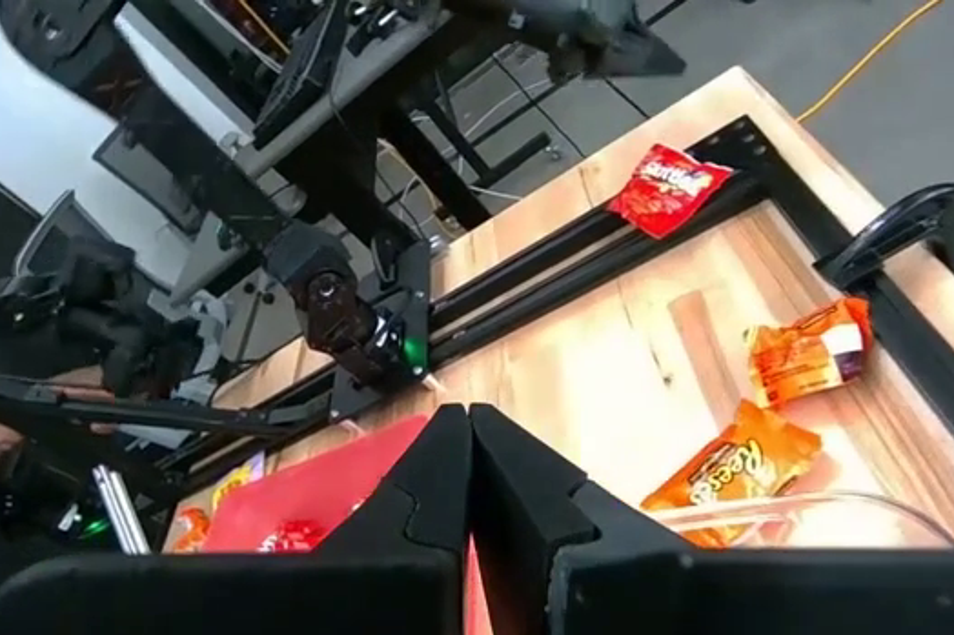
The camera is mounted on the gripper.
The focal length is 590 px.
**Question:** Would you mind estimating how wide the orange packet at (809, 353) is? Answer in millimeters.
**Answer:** 40 millimeters

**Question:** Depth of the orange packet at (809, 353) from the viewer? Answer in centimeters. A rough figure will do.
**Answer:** 31 centimeters

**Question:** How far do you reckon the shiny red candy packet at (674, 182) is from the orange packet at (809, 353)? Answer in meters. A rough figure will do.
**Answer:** 0.19 meters

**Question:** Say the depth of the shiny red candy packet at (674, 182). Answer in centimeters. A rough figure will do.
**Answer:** 46 centimeters

